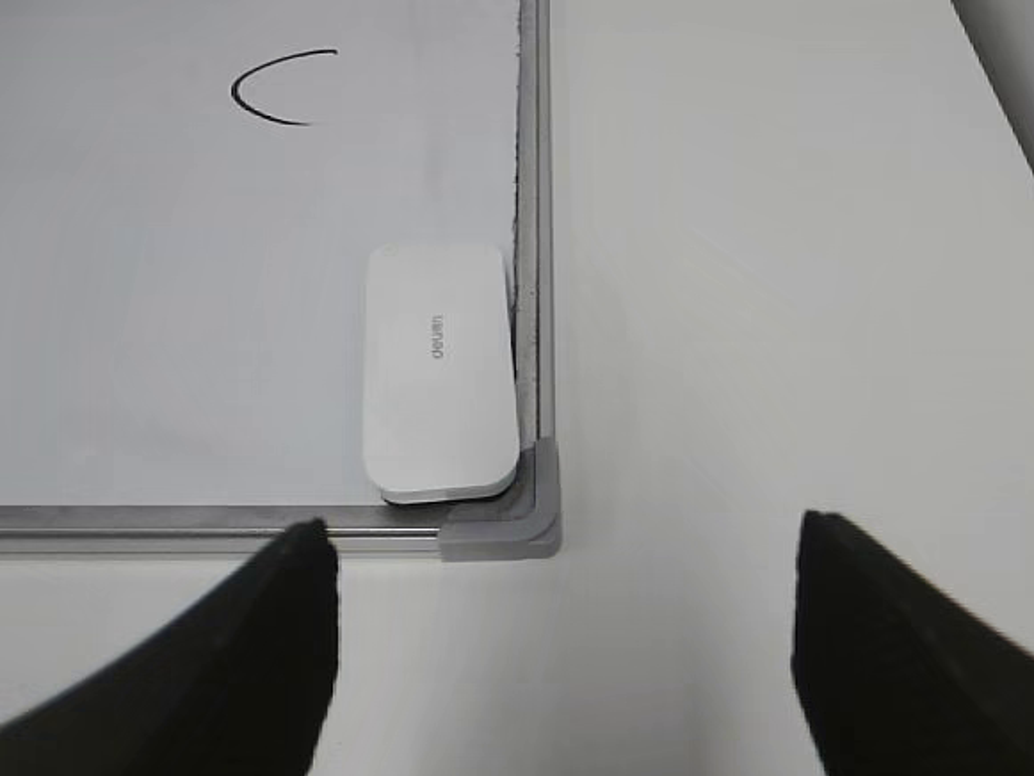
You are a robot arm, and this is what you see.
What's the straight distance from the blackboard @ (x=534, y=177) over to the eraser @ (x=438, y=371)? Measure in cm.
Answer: About 14.0 centimetres.
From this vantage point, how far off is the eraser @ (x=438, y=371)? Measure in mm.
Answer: About 377 millimetres.
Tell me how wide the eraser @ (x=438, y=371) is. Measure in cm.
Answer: About 6.3 centimetres.
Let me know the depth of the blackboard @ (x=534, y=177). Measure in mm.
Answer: About 461 millimetres.
